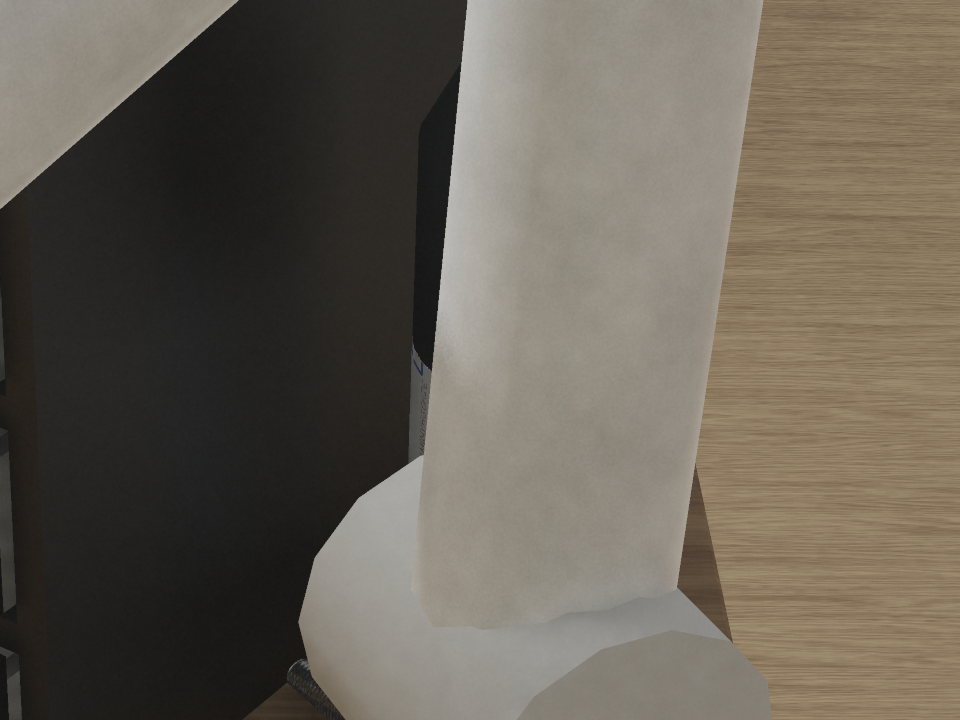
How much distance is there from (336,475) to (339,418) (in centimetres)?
2.4

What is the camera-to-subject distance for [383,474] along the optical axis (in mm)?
1118

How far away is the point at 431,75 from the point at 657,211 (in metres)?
0.346

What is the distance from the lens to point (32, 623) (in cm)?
95.5

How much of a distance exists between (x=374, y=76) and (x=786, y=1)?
2.571 meters

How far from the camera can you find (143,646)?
3.303 ft

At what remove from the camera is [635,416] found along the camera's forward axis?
2.466 feet

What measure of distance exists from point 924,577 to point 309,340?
151.6 cm

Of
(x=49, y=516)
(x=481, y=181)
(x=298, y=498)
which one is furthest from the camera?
(x=298, y=498)

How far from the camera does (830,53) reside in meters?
3.413

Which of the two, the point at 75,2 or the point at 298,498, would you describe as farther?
the point at 298,498

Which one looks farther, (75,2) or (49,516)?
(49,516)

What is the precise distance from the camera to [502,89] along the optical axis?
0.718 metres

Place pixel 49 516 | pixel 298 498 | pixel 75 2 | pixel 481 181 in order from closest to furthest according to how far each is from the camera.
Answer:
1. pixel 75 2
2. pixel 481 181
3. pixel 49 516
4. pixel 298 498

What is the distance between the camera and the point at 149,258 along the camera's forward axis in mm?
939

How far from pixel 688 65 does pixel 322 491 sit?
0.408 meters

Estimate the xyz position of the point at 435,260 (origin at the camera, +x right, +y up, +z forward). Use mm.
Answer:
(-15, 33, 978)

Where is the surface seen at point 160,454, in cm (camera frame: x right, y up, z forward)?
(-10.6, -3.1, 97.9)

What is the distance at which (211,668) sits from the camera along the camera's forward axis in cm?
105.1

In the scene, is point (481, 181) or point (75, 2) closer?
point (75, 2)

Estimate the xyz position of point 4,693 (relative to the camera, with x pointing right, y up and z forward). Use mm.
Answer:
(-158, -111, 976)

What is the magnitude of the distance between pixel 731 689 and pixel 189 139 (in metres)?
0.268

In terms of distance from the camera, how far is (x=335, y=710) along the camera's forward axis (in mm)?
1061
